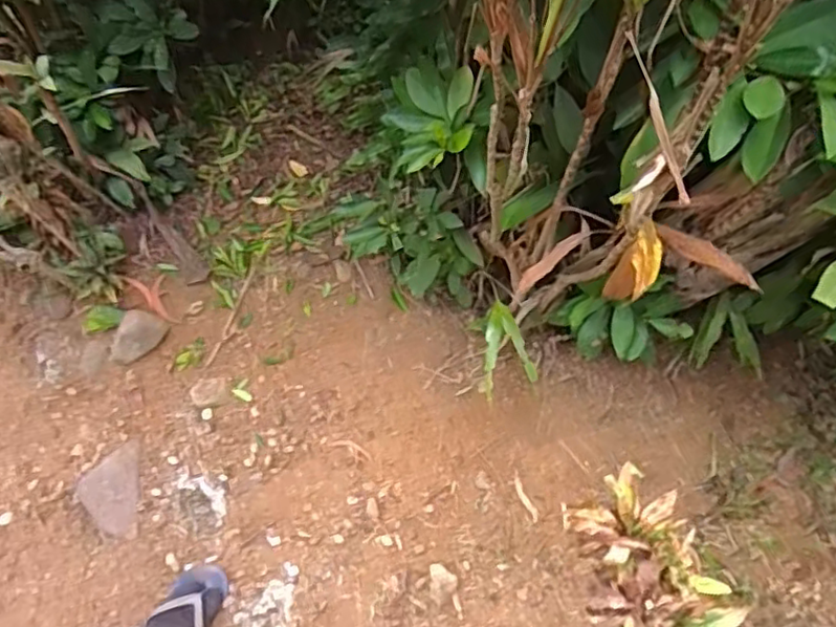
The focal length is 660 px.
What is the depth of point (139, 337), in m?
1.433
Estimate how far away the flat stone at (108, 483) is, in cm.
131.6
